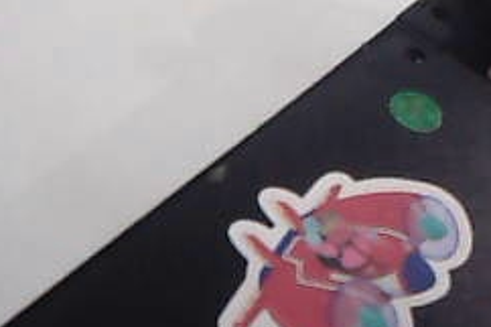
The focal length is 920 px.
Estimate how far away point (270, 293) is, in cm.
14.3
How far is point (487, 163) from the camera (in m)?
0.169
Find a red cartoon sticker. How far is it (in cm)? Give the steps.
Location: (345, 271)
Edge pixels: (247, 264), (448, 287)
Size in pixels = √((448 - 247)² + (287 - 264)²) = 202 px
Real size ≈ 3.4 cm
Depth = focal length × real size / size in pixels = 920 × 3.4 / 202 = 15.5 cm
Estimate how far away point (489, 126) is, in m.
0.174
